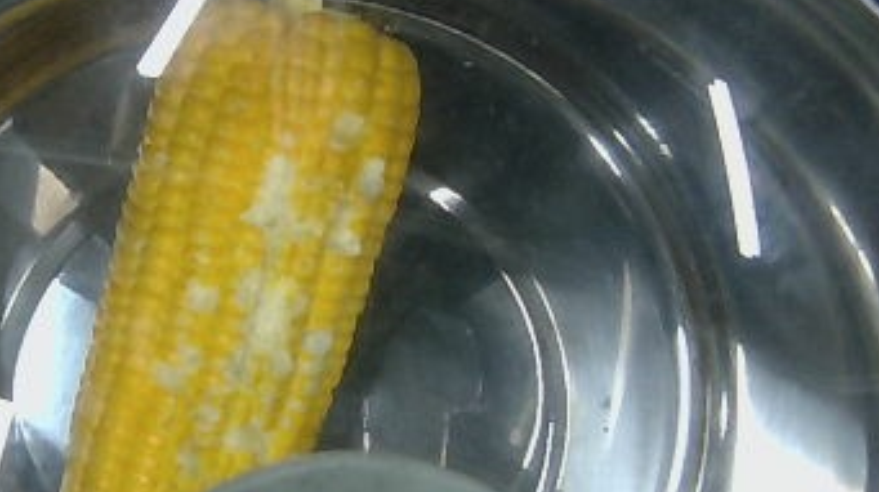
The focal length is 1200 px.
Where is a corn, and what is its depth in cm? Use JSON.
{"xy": [287, 106], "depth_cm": 21.9}
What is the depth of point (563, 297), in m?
0.278
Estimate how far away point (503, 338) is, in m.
0.286
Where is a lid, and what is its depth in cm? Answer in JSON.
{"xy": [710, 300], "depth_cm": 25.1}
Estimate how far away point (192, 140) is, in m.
0.224
